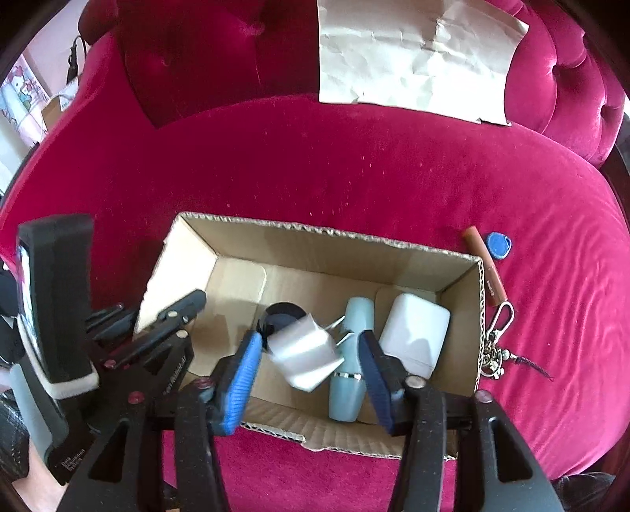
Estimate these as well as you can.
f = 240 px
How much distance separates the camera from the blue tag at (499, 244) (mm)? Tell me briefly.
180 millimeters, roughly.
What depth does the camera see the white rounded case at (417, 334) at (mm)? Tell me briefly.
Close to 144 millimeters.
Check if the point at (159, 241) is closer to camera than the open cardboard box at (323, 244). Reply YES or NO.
NO
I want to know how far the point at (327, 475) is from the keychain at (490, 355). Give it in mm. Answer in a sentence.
I get 165 millimeters.
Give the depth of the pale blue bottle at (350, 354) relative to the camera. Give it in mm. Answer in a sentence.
The depth is 151 millimeters.
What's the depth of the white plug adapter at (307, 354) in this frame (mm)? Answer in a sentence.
It's roughly 110 millimeters from the lens.
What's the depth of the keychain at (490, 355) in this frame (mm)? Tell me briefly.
150 millimeters.
